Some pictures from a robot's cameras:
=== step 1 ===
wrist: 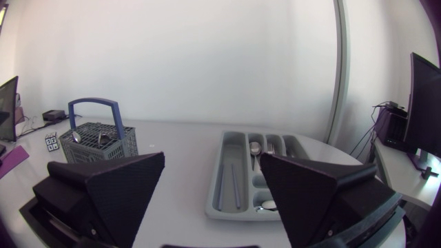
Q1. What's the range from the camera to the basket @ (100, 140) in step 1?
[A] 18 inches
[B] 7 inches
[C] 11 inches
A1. C

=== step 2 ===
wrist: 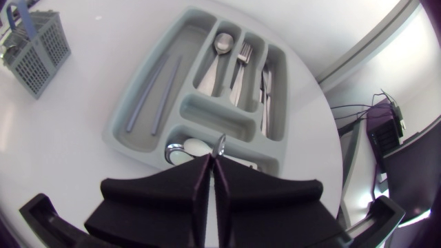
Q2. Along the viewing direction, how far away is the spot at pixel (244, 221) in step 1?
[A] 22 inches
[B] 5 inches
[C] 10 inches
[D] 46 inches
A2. C

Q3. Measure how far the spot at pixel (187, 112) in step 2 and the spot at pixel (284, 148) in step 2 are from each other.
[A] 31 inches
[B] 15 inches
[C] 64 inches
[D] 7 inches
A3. D

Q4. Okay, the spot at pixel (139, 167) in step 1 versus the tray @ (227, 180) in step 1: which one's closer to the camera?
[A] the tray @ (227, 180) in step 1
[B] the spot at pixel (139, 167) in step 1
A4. B

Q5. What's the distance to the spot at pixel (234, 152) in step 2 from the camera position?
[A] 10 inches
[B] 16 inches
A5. A

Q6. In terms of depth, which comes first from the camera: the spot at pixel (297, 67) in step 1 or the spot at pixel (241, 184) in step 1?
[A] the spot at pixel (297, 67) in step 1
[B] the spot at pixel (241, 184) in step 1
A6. B

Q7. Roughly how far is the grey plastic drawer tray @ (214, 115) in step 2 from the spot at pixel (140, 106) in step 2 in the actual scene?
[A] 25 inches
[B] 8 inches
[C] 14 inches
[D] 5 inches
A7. D

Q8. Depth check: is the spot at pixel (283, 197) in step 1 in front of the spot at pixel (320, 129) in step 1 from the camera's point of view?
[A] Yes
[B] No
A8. A

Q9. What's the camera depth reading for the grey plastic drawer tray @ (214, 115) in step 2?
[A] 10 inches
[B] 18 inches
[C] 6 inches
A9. A

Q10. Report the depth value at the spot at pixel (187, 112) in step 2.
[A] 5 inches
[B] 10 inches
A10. B

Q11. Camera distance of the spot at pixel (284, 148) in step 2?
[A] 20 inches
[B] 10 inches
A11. B

